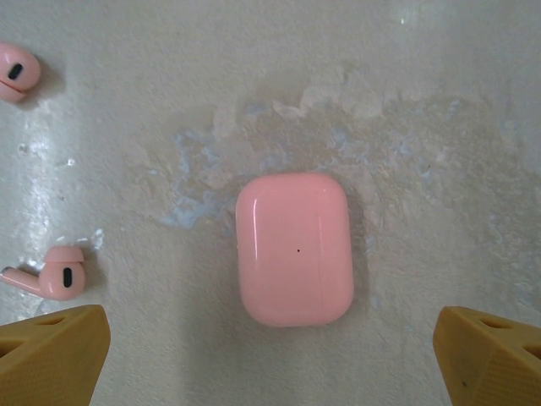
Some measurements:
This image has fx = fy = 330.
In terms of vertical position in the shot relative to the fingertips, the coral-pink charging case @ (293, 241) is further up.
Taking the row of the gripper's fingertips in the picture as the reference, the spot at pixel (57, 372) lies below it.
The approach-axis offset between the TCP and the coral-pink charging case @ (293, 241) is 3.7 centimetres.
